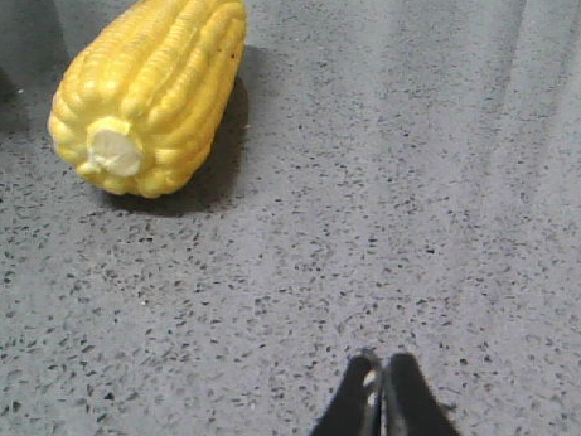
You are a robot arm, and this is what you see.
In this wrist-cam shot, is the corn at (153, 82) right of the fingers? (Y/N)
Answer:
N.
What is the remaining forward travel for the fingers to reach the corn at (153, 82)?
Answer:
Approximately 0.102 m.
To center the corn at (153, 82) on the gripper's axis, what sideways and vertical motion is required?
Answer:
0.072 m to the left and 0.046 m up.
